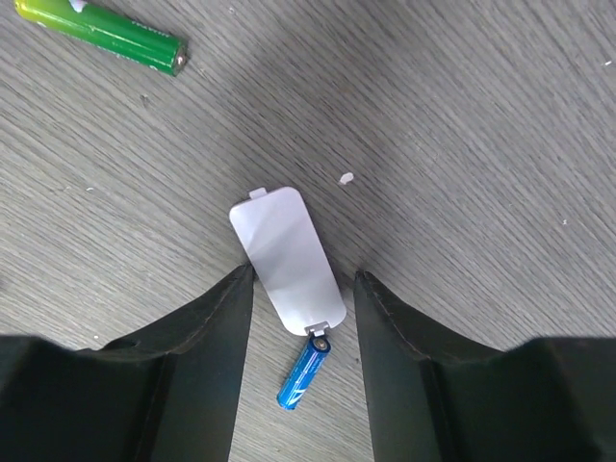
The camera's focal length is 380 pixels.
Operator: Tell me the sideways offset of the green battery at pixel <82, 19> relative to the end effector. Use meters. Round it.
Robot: Left by 0.06 m
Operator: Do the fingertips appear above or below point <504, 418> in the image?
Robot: Above
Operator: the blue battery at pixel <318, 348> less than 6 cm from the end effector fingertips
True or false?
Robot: True
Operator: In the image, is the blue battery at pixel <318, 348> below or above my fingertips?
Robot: Below
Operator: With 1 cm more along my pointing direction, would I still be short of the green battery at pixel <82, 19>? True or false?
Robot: True
